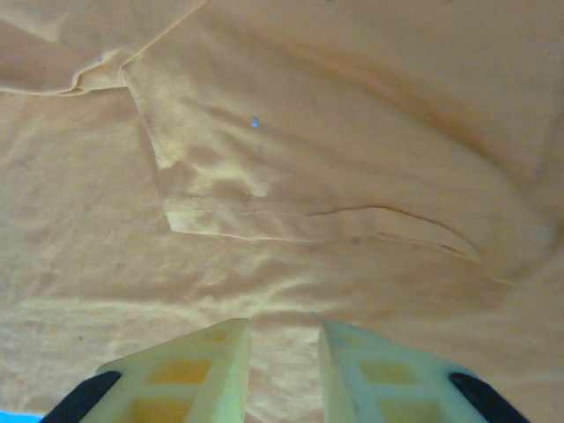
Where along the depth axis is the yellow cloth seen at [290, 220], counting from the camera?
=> 0.167 m
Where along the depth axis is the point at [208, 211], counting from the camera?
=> 0.178 m
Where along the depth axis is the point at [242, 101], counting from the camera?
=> 0.159 m
